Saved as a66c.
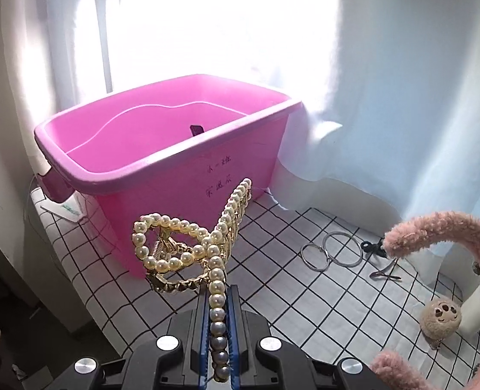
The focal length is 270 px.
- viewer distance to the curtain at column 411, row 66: 28 cm
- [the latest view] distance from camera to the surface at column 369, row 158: 40 cm
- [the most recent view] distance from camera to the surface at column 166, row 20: 53 cm
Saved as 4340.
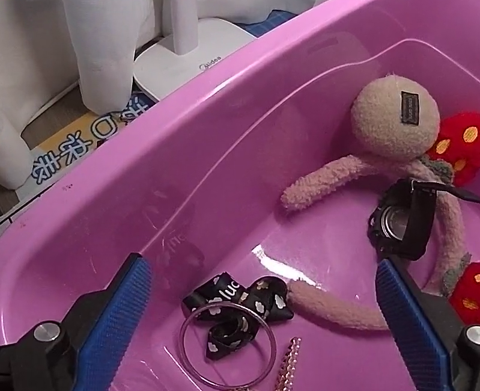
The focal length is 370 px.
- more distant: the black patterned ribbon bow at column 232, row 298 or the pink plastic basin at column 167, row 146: the black patterned ribbon bow
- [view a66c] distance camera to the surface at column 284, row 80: 45 cm
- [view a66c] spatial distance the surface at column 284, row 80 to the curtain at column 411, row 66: 23 cm
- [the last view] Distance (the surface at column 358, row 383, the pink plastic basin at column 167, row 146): 24 cm
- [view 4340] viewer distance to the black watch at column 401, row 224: 28 cm
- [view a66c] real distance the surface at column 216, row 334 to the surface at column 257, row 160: 32 cm
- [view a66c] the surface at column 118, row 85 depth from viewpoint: 54 cm
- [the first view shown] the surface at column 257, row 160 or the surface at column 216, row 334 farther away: the surface at column 257, row 160
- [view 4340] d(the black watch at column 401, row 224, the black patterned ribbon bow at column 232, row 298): 15 cm
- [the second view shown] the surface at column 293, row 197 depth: 29 cm
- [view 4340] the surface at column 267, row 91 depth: 17 cm
